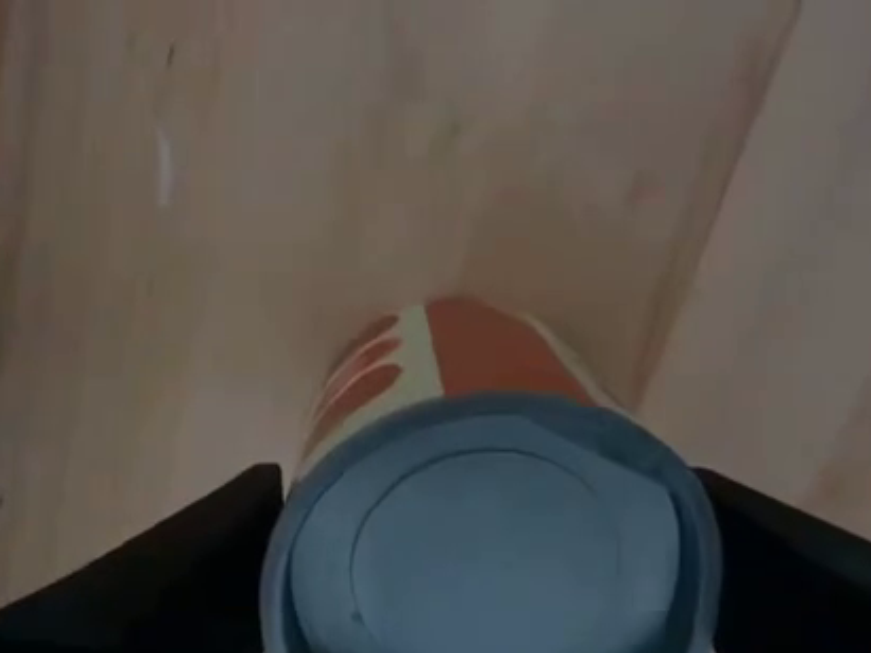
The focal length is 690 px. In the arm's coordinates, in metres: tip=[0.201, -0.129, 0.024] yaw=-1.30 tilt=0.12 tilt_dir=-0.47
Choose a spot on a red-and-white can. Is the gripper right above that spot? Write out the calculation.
Red-and-white can: at (480, 539)
Spot straight below the gripper: (496, 507)
Error right in the picture ≈ -0.005 m
Error up in the picture ≈ 0.004 m
Picture right, in the arm's axes = (cos(yaw), sin(yaw)) = (cos(-1.30), sin(-1.30)) = (0.267, -0.964)
Picture up, in the arm's axes = (-sin(yaw), cos(yaw)) = (0.964, 0.267)
Move = error right * picture right + error up * picture up = -0.005 * (0.267, -0.964) + 0.004 * (0.964, 0.267) = (0.003, 0.006) m
New position = tip + move = (0.201, -0.129) + (0.003, 0.006) = (0.204, -0.123) m
Distance to move = sqrt(0.003^2 + 0.006^2) = 0.007 m
Lined up (within 0.02 m)? 0.007 < 0.02, so yes
